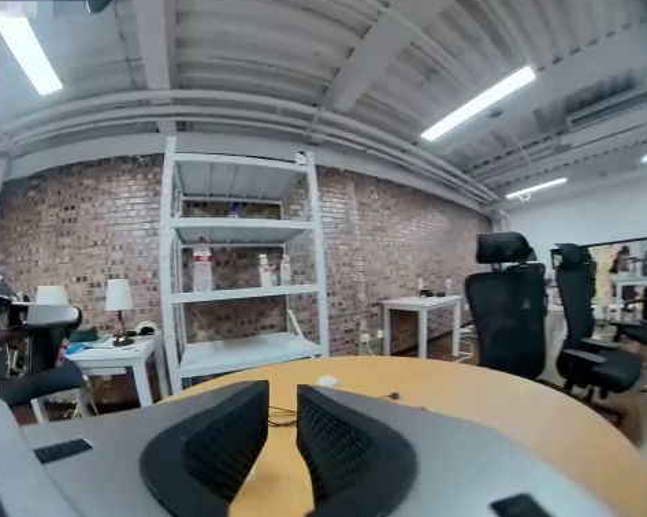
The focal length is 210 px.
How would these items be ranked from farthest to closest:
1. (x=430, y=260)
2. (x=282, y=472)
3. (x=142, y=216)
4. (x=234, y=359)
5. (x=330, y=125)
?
(x=430, y=260) > (x=330, y=125) > (x=142, y=216) > (x=234, y=359) > (x=282, y=472)

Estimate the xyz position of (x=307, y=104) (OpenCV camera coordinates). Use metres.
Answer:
(-0.120, -1.615, 1.958)

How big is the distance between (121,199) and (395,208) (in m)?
2.931

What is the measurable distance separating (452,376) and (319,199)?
1914 mm

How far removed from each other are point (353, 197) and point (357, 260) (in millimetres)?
706

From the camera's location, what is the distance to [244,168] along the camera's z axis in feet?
4.086

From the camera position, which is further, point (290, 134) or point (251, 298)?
point (290, 134)

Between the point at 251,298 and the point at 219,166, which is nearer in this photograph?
the point at 219,166

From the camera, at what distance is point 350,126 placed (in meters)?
1.876

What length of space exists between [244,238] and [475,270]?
4.011 metres

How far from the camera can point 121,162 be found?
49.45 inches

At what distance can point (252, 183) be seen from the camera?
4.839 feet

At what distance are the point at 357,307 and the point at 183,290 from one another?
1.661 metres

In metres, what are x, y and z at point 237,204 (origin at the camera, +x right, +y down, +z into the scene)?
(-0.733, -0.486, 1.694)

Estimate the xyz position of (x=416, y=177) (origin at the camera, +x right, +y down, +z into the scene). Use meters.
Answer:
(1.364, -1.192, 2.929)

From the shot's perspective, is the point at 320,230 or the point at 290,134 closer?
the point at 320,230

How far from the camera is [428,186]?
3044mm

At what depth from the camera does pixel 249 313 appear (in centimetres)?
161.0

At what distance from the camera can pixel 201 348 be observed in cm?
119.7

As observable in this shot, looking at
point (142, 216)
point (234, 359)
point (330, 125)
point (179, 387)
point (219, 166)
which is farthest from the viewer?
point (330, 125)

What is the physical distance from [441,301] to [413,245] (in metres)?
0.901

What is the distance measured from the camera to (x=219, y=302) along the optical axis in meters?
1.506

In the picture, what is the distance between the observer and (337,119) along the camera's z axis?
5.798 feet
